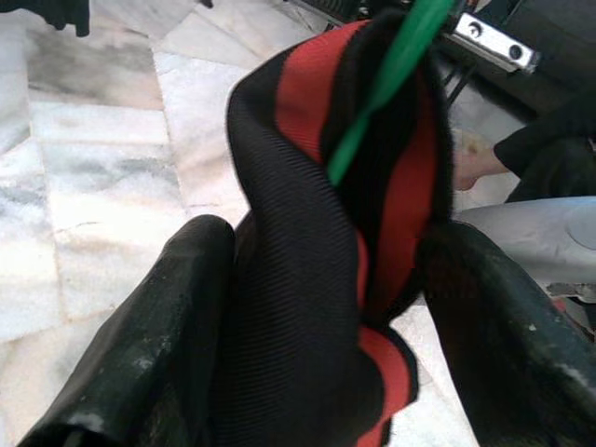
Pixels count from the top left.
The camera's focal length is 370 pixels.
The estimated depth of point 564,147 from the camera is 33.2in.
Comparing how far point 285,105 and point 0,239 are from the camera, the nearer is point 285,105.
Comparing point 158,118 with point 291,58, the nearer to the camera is point 291,58.
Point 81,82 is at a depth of 38.2in.
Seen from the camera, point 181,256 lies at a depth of 3.0in.
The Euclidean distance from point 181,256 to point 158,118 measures 40.1in.
